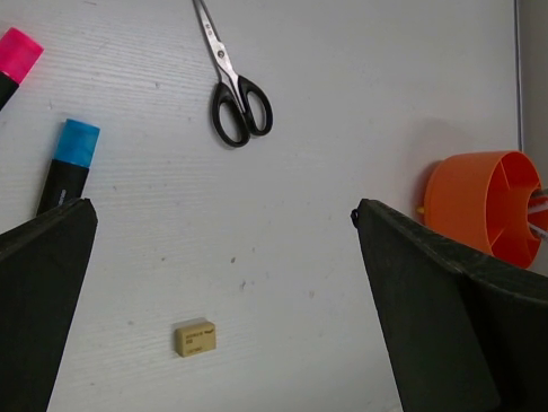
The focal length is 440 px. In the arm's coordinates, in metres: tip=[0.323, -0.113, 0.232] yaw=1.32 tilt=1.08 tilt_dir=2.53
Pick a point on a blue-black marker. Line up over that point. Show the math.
Blue-black marker: at (67, 176)
Spot straight below the gripper: (74, 202)
Gap right in the picture ≈ -0.009 m
Gap up in the picture ≈ 0.018 m
Picture right, in the arm's axes = (cos(yaw), sin(yaw)) = (cos(1.32), sin(1.32)) = (0.248, 0.969)
Picture up, in the arm's axes = (-sin(yaw), cos(yaw)) = (-0.969, 0.248)
Move = gap right × picture right + gap up × picture up = -0.009 × (0.248, 0.969) + 0.018 × (-0.969, 0.248) = (-0.020, -0.004) m
Goal = tip + move = (0.323, -0.113) + (-0.020, -0.004) = (0.303, -0.117) m
Length of the move = √((-0.020)² + (-0.004)²) = 0.02040 m
Lined up before the move (within 0.02 m)? 0.02040 ≥ 0.02, so no
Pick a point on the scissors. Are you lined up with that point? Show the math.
Scissors: at (232, 90)
Spot straight below the gripper: (74, 202)
Gap right in the picture ≈ 0.138 m
Gap up in the picture ≈ 0.100 m
Picture right, in the arm's axes = (cos(yaw), sin(yaw)) = (cos(1.32), sin(1.32)) = (0.248, 0.969)
Picture up, in the arm's axes = (-sin(yaw), cos(yaw)) = (-0.969, 0.248)
Move = gap right × picture right + gap up × picture up = 0.138 × (0.248, 0.969) + 0.100 × (-0.969, 0.248) = (-0.063, 0.159) m
Goal = tip + move = (0.323, -0.113) + (-0.063, 0.159) = (0.260, 0.046) m
Length of the move = √((-0.063)² + 0.159²) = 0.171 m
Lined up (within 0.02 m)? 0.171 ≥ 0.02, so no
